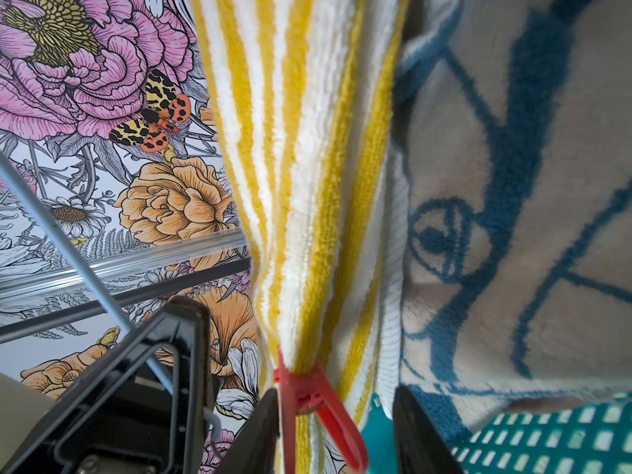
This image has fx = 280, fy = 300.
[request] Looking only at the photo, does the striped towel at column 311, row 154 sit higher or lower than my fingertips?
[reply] Higher
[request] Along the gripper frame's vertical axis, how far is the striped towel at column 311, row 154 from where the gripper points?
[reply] Up: 74mm
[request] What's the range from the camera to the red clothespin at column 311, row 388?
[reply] 96mm
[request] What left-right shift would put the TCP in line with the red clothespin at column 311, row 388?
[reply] Left: 9mm
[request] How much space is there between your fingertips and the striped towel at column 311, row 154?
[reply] 76mm
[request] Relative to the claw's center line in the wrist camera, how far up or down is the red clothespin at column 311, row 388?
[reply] Up: 3mm
